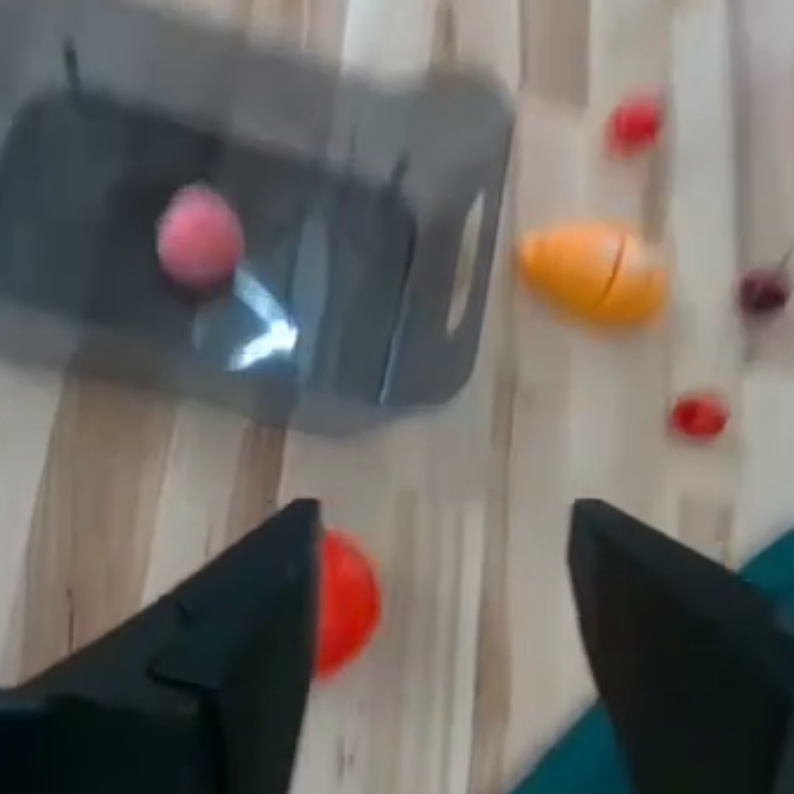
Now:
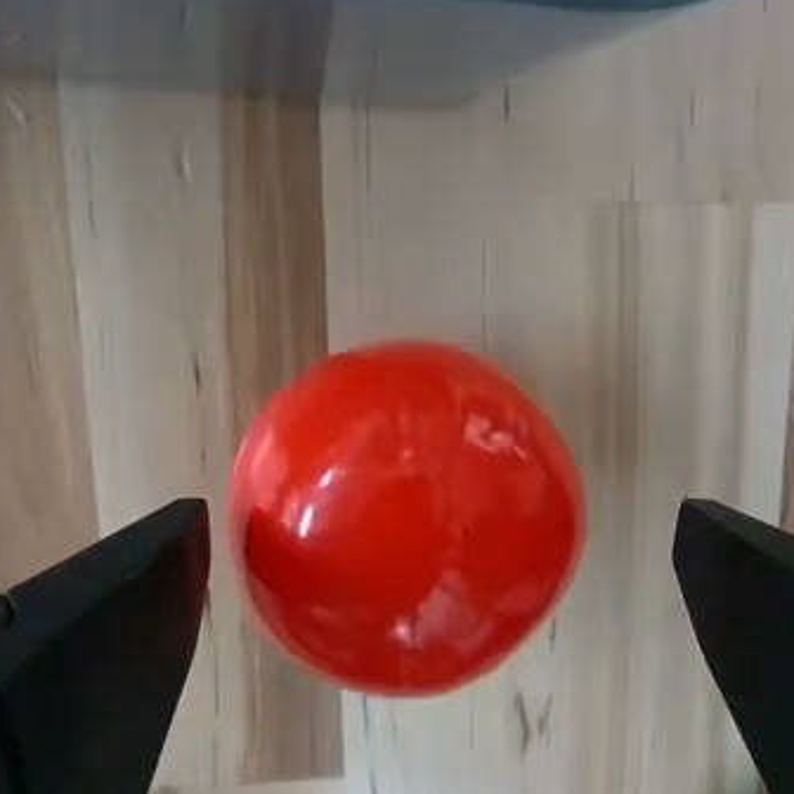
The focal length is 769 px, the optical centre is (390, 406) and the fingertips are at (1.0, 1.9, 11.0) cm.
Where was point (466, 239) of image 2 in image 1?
[341, 496]
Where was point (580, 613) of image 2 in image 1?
[375, 701]
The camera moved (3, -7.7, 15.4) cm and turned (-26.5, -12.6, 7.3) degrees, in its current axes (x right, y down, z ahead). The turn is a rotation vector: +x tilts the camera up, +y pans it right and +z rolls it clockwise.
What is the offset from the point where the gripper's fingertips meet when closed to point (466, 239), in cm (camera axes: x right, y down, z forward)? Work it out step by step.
Same point in image 1: (341, 496)
Lens distortion: small
Without the rotation = (341, 496) rotated by (26.5, 12.6, -7.3) degrees = (504, 122)
Shift in y = 122 - 239 = -117 px
Pixels from centre = 122 - 406 = -284 px
Depth = (focal length * move down - pixels from centre * move ahead) / shift = (769 * (-7.7) - (-284) * 15.4) / (-117) = (-5921.3 - (-4373.6)) / (-117) = -1547.7 / (-117) = 13.2 cm
Right of the camera = (x - centre x) * depth / focal length = (466 - 390) * 13.2 / 769 = 1.3 cm
Down from the camera = (y - centre y) * depth / focal length = (239 - 406) * 13.2 / 769 = -2.9 cm
Offset = (right, down, depth) - fingertips = (1.3, -2.9, 13.2) - (1.0, 1.9, 11.0) = (0.3, -4.8, 2.2) cm
Between the fingers? no
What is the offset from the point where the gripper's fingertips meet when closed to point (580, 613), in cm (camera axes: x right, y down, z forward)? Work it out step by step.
Same point in image 1: (375, 701)
Lens distortion: small
Without the rotation = (375, 701) rotated by (26.5, 12.6, -7.3) degrees = (558, 322)
Shift in y = 322 - 613 = -291 px
Pixels from centre = 322 - 406 = -84 px
Depth = (focal length * move down - pixels from centre * move ahead) / shift = (769 * (-7.7) - (-84) * 15.4) / (-291) = (-5921.3 - (-1293.6)) / (-291) = -4627.7 / (-291) = 15.9 cm
Right of the camera = (x - centre x) * depth / focal length = (580 - 390) * 15.9 / 769 = 3.9 cm
Down from the camera = (y - centre y) * depth / focal length = (613 - 406) * 15.9 / 769 = 4.3 cm
Offset = (right, down, depth) - fingertips = (3.9, 4.3, 15.9) - (1.0, 1.9, 11.0) = (2.9, 2.4, 4.9) cm
Between the fingers? no
